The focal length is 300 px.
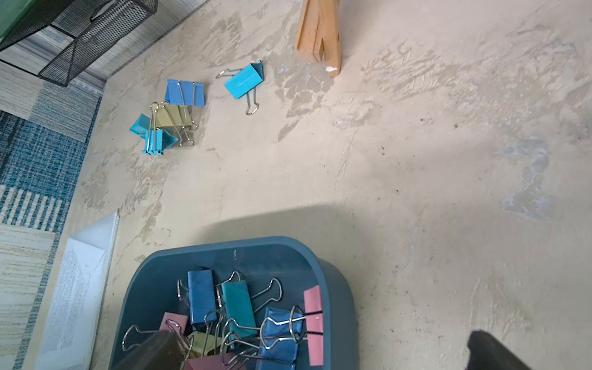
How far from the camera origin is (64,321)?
0.52 m

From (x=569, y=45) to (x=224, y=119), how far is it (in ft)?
1.26

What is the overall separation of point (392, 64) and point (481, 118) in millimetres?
105

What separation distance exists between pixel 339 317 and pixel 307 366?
81 millimetres

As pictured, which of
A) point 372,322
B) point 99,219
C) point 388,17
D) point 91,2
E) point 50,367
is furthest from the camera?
point 91,2

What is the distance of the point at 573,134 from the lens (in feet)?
0.62

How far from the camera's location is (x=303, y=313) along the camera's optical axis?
26.7 cm

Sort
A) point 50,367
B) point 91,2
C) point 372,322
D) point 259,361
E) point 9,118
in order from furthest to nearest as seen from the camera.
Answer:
point 9,118 > point 91,2 > point 50,367 > point 259,361 > point 372,322

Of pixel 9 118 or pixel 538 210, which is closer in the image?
pixel 538 210

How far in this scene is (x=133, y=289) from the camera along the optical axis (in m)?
0.33

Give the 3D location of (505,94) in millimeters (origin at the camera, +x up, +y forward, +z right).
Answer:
(66, 223, 165)

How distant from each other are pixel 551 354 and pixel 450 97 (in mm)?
183

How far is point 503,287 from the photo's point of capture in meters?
0.19

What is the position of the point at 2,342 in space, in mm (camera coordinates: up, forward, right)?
(-275, 621, -545)

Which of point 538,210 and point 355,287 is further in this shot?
point 355,287

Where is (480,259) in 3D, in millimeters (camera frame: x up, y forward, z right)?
(-49, 203, 130)

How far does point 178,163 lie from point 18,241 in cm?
44.5

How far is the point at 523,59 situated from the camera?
0.22 metres

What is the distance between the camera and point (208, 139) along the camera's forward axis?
0.45 metres

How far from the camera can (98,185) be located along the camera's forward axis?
2.069 feet

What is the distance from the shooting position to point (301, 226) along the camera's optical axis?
1.000 ft

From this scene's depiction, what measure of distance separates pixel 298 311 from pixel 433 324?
4.54 inches

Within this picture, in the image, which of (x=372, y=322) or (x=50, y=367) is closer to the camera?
(x=372, y=322)
